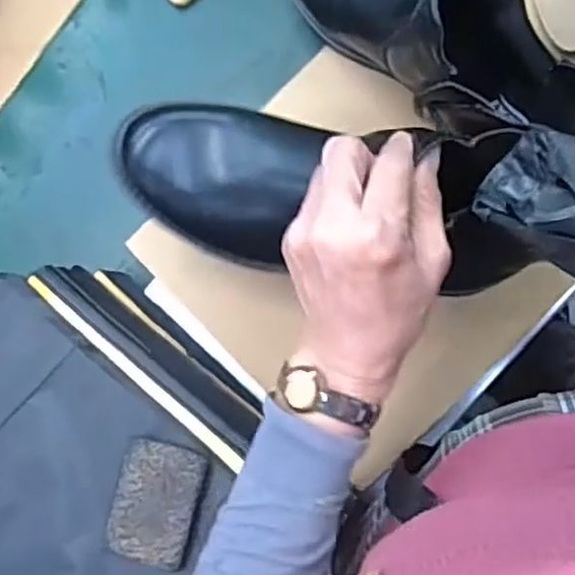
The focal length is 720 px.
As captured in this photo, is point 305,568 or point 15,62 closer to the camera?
point 305,568

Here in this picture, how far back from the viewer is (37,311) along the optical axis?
1.481 ft

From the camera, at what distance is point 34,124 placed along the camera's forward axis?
58.8 centimetres

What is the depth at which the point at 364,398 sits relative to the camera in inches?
13.11

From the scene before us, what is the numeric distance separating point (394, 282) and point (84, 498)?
256mm

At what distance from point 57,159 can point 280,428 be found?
0.35m

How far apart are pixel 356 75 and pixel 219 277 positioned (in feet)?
0.58

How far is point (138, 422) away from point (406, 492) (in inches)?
6.57

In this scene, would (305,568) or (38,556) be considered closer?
(305,568)

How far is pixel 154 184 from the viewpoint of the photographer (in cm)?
43.2

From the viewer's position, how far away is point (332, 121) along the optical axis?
1.661 feet

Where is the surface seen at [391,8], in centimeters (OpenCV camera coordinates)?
(6.2, -16.7, 42.6)

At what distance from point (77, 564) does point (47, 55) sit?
39.1 cm

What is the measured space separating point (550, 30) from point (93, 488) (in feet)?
1.42

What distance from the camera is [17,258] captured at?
1.931ft

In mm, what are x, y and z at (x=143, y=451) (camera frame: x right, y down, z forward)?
(-86, 98, 436)

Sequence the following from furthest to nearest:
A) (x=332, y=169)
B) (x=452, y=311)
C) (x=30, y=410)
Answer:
1. (x=452, y=311)
2. (x=30, y=410)
3. (x=332, y=169)

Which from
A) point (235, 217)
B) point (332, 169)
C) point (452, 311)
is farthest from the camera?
point (452, 311)

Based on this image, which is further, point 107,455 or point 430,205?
point 107,455

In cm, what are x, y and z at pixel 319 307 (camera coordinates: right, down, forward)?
(1.5, 0.9, 32.7)

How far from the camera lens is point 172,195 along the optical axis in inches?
16.66

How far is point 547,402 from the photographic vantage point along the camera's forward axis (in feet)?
1.33

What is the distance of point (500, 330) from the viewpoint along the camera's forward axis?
1.628 ft
